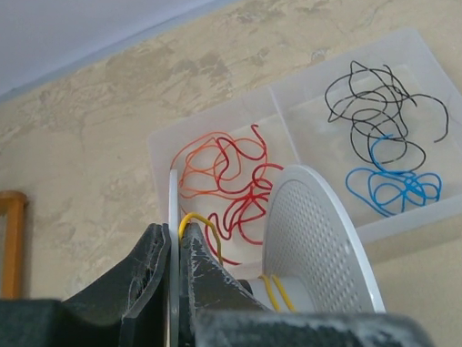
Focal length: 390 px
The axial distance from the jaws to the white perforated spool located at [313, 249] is 0.7 cm.
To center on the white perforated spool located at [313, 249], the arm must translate right.
